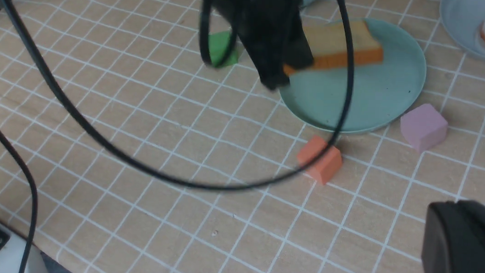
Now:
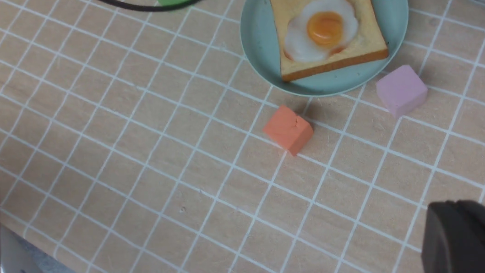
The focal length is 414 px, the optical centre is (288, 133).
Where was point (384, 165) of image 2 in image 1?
[409, 193]
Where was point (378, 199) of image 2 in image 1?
[406, 224]
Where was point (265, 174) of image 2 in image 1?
[296, 200]
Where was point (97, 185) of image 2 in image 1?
[135, 210]
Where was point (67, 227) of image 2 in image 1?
[100, 249]
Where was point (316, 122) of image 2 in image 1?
[345, 155]
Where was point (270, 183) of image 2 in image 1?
[301, 209]
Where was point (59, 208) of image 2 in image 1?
[95, 231]
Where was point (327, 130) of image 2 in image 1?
[355, 163]
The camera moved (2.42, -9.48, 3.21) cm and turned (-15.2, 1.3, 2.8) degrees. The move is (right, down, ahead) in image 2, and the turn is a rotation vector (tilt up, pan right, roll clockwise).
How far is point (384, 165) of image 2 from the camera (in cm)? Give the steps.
In image 1: (409, 193)
Lens distortion: small
Without the rotation = (409, 193) rotated by (15.2, -1.3, -2.8) degrees = (399, 77)
Parallax in y = 77 − 165 = -88 px
Pixels from centre = 77 − 133 = -56 px
Depth = (focal length × move down − pixels from centre × move ahead) / parallax = (414 × (-9.48) − (-56) × 3.21) / (-88) = (-3924.72 − (-179.76)) / (-88) = -3744.96 / (-88) = 42.6 cm
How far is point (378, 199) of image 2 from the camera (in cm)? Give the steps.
In image 1: (406, 224)
Lens distortion: small
Without the rotation = (406, 224) rotated by (15.2, -1.3, -2.8) degrees = (395, 107)
Parallax in y = 107 − 199 = -92 px
Pixels from centre = 107 − 133 = -26 px
Depth = (focal length × move down − pixels from centre × move ahead) / parallax = (414 × (-9.48) − (-26) × 3.21) / (-92) = (-3924.72 − (-83.46)) / (-92) = -3841.26 / (-92) = 41.8 cm
